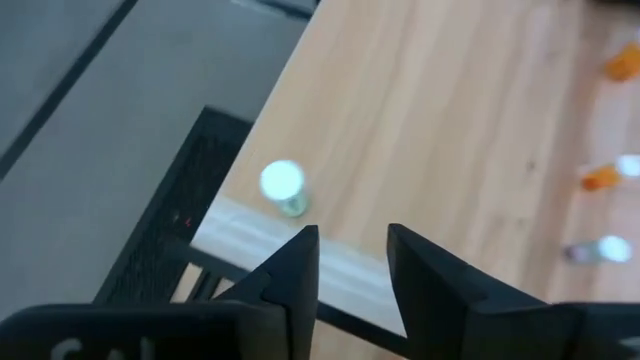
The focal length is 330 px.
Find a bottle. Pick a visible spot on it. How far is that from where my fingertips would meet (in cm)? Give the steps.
Where the fingertips would meet: pixel (353, 239), depth ≈ 11.0 cm
Bottle: pixel (283, 189), depth ≈ 21.0 cm
Ahead = object depth - fingertip depth = 21.0 - 11.0 = 10.0 cm
Right of the fingertips ≈ -3.6 cm
Down from the fingertips ≈ -1.5 cm
Total distance = √(ahead² + right² + down²) = √(10.0² + (-3.6)² + (-1.5)²) = 10.7 cm
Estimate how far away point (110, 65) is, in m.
1.492
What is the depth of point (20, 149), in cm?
137.6
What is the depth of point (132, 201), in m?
1.268
